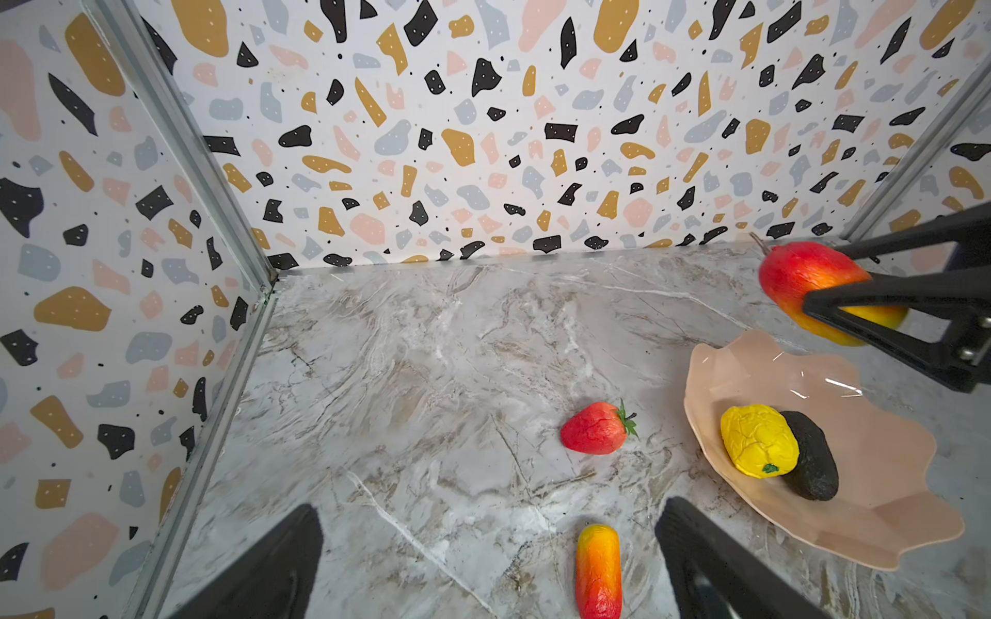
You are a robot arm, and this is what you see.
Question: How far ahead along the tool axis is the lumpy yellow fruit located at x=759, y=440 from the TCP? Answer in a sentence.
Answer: The remaining forward travel before the fingers are even with the lumpy yellow fruit located at x=759, y=440 is 0.209 m.

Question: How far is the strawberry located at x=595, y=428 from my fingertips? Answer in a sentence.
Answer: The strawberry located at x=595, y=428 sits 0.328 m from the gripper's fingertips.

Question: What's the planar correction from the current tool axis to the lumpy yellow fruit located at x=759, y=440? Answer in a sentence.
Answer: To center the lumpy yellow fruit located at x=759, y=440 on the tool axis, the gripper moves 0.287 m right and 0.176 m down.

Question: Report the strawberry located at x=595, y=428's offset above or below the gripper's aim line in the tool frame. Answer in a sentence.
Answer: In the gripper's own frame, the vertical correction needed to align with the strawberry located at x=595, y=428 is 0.187 m down.

